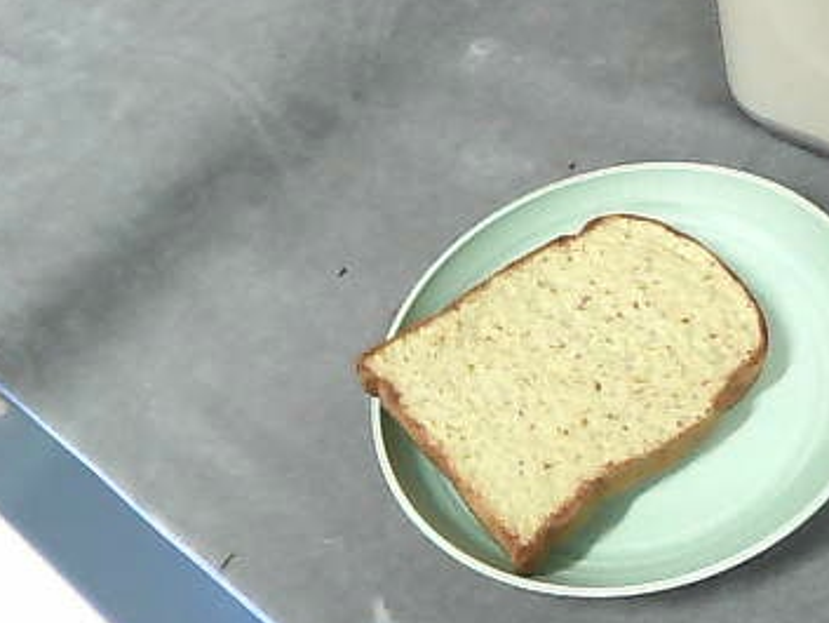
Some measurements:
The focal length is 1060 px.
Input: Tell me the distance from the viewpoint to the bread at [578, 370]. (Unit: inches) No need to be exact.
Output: ~16 in
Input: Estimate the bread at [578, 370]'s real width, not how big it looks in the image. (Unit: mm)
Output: ~139 mm
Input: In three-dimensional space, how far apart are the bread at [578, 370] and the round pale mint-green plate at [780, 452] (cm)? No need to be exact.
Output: ~8 cm
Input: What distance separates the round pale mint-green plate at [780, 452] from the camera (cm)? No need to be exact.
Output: ~39 cm
